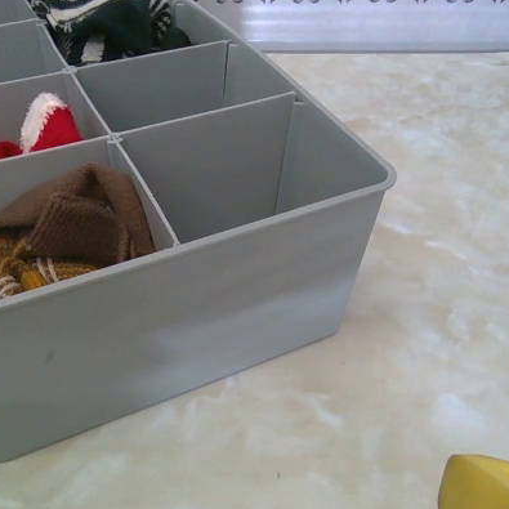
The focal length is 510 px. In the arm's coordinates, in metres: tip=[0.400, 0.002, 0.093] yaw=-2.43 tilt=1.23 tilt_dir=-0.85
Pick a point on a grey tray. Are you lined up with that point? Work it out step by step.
Grey tray: at (260, 191)
Spot straight below the gripper: below the picture
Gap right in the picture ≈ 0.030 m
Gap up in the picture ≈ 0.148 m
Picture right, in the arm's axes = (cos(yaw), sin(yaw)) = (cos(-2.43), sin(-2.43)) = (-0.757, -0.653)
Picture up, in the arm's axes = (-sin(yaw), cos(yaw)) = (0.653, -0.757)
Move = gap right * picture right + gap up * picture up = 0.030 * (-0.757, -0.653) + 0.148 * (0.653, -0.757) = (0.074, -0.132) m
Goal = tip + move = (0.400, 0.002) + (0.074, -0.132) = (0.474, -0.130) m
Length of the move = sqrt(0.074^2 + (-0.132)^2) = 0.151 m
Lined up (within 0.02 m)? 0.151 >= 0.02, so no
